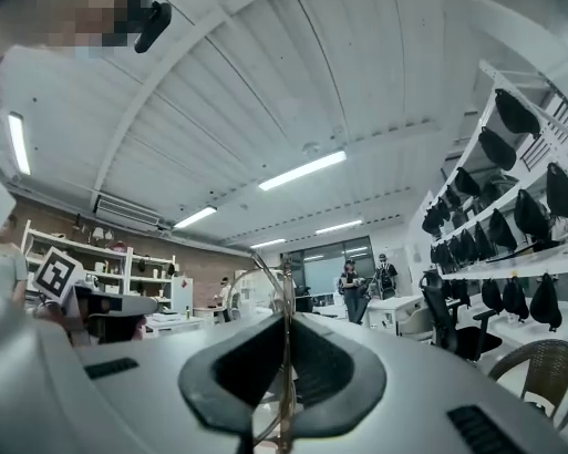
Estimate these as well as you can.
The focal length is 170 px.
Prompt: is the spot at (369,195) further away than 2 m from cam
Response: Yes.

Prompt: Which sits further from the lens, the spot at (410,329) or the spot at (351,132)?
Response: The spot at (351,132) is deeper.

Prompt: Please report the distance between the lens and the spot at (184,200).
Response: Somewhere near 3.01 m.

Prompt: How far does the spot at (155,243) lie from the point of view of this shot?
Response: Roughly 3.59 m from the viewpoint.

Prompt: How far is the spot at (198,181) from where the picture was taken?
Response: That's 2.54 m.

